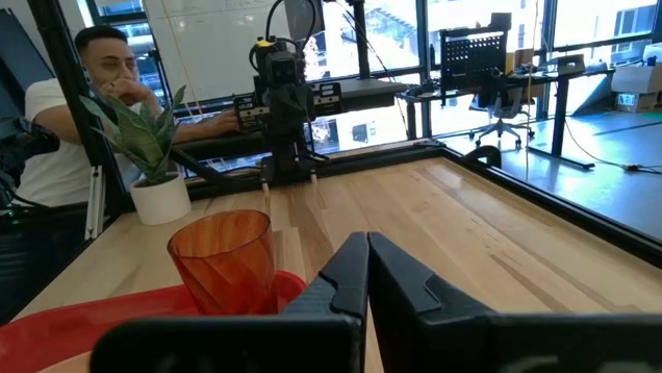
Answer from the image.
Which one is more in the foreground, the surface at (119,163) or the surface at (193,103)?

I'd say the surface at (119,163).

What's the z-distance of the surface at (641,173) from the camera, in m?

Its depth is about 2.63 m.

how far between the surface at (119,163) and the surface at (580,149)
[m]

Estimated: 3.87 m.

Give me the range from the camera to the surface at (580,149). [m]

3.26 m or so.

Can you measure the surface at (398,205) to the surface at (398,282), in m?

Roughly 0.52 m in a straight line.

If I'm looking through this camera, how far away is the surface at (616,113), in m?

4.21 m.

